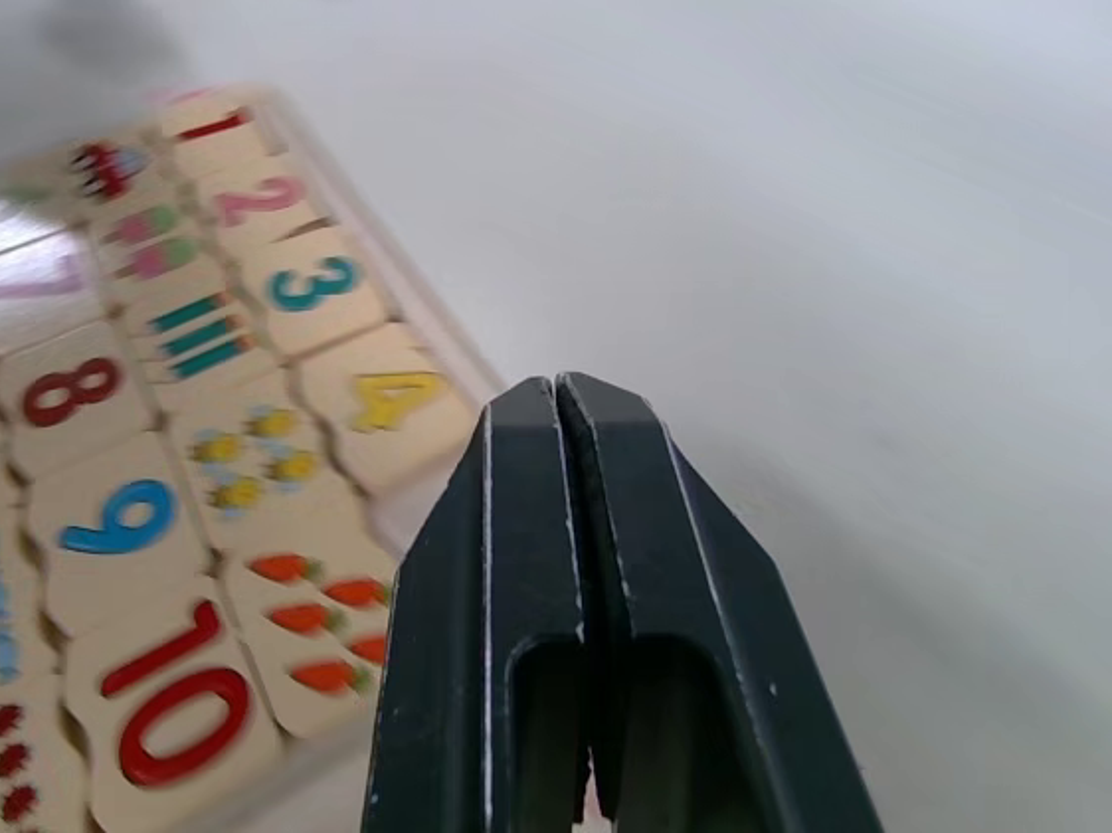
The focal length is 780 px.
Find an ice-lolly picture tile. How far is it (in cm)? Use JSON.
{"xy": [165, 699], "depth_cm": 12.4}
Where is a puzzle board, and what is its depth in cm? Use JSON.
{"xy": [165, 406], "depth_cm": 16.0}
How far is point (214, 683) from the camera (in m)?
0.125
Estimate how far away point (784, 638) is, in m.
0.060
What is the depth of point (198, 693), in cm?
12.5
